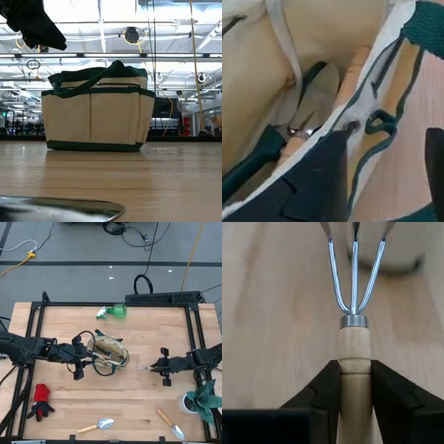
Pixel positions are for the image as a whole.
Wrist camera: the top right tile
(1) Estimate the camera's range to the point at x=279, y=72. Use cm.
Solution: 29.3 centimetres
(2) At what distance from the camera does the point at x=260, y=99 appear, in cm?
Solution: 28.6 centimetres
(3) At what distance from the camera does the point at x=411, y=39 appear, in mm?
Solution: 184 millimetres
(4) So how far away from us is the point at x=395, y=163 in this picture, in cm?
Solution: 29.6 centimetres
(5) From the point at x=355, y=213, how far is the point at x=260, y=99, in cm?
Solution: 11.2 centimetres
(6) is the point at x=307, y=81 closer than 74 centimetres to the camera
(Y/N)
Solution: Y
